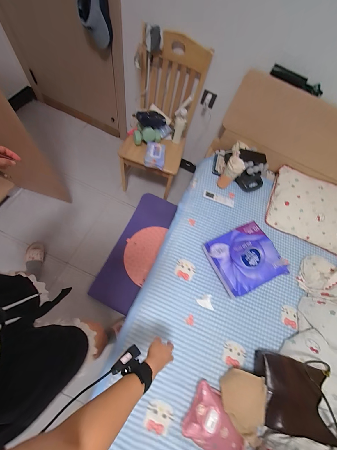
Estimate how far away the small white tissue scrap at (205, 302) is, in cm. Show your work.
Opposite edges: (196, 299), (214, 310)
Physical size: about 9.7 cm
Apparent size = sqrt((214 - 196)^2 + (310 - 299)^2) = 21 px
Focal length: about 180 px
Depth = focal length * physical size / apparent size = 180 * 9.7 / 21 = 83.1 cm
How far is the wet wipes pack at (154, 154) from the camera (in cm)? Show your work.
Opposite edges: (154, 142), (154, 169)
Physical size: about 16.4 cm
Apparent size = 169 - 142 = 27 px
Depth = focal length * physical size / apparent size = 180 * 16.4 / 27 = 109.3 cm
